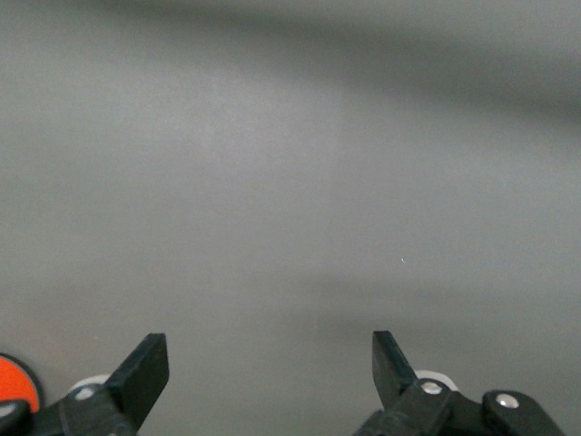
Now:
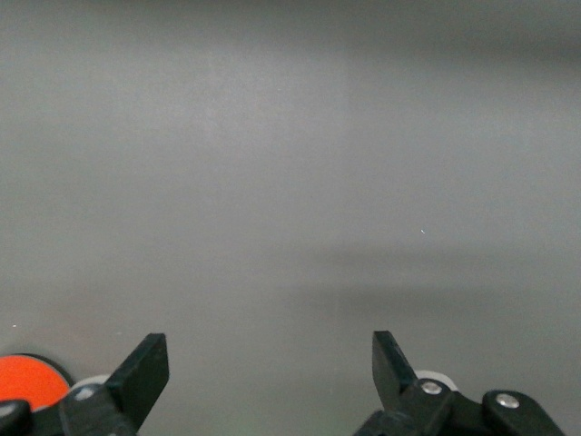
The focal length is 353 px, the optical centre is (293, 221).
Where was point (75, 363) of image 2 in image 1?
[46, 366]
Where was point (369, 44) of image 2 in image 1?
[365, 80]
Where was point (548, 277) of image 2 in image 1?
[519, 314]
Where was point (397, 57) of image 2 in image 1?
[390, 95]
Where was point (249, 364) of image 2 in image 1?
[223, 379]
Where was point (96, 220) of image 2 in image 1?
[86, 222]
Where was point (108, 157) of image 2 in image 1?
[105, 162]
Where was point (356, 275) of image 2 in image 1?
[336, 298]
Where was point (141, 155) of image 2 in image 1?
[137, 164]
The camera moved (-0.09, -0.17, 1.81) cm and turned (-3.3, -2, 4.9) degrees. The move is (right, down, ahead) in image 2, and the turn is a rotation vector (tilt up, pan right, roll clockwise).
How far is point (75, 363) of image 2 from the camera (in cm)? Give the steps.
Match in image 1: (46, 366)
Lens distortion: small
With the camera's turn undone = (46, 366) rotated by (3.3, 2, -4.9) degrees = (81, 359)
Shift in x = 81 - 75 = 6 px, too small to triangulate
Estimated depth: about 62.8 cm
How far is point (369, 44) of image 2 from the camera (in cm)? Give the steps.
Match in image 1: (365, 80)
Lens distortion: small
With the camera's turn undone = (365, 80) rotated by (3.3, 2, -4.9) degrees = (366, 48)
Shift in y = 48 - 44 = 4 px, too small to triangulate
Estimated depth: about 53.0 cm
